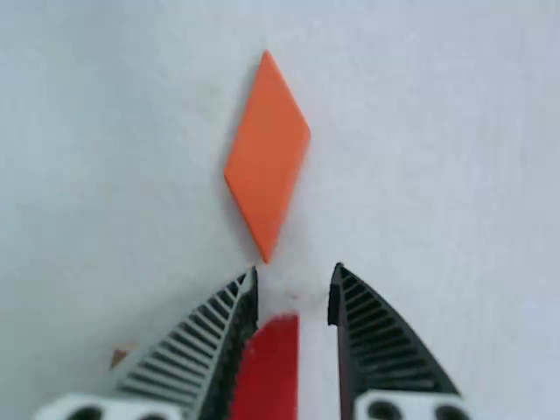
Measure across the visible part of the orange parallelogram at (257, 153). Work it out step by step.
Real span ≈ 2.8 cm
Opposite edges: (232, 145), (301, 168)
Apparent span = √((301 − 232)² + (168 − 145)²) = 73 px
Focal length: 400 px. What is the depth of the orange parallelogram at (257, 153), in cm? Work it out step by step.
Depth = focal length × real span ÷ apparent span = 400 × 2.8 ÷ 73 = 15.3 cm
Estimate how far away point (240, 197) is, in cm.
15.0
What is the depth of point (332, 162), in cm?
15.0
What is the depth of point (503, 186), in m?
0.143
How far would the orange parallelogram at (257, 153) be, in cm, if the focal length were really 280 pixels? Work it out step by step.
Depth = focal length × real span ÷ apparent span = 280 × 2.8 ÷ 73 = 10.7 cm
